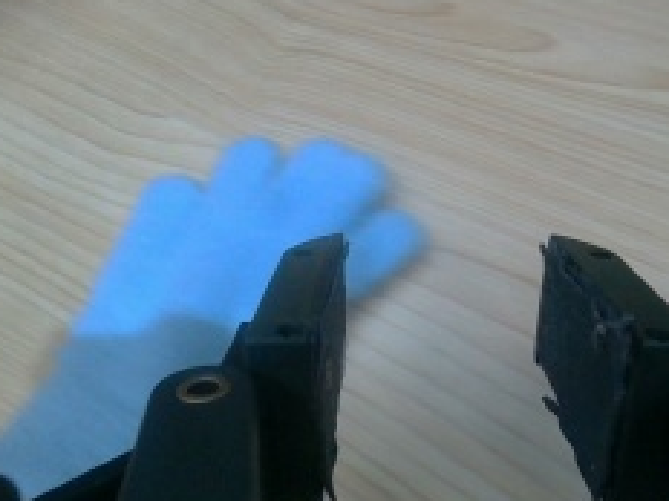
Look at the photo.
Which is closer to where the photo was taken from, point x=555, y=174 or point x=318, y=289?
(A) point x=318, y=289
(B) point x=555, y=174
(A) point x=318, y=289
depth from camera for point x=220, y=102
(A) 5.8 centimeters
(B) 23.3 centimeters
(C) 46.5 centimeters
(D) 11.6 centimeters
(B) 23.3 centimeters
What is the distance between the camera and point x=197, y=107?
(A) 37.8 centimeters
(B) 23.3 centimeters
(B) 23.3 centimeters
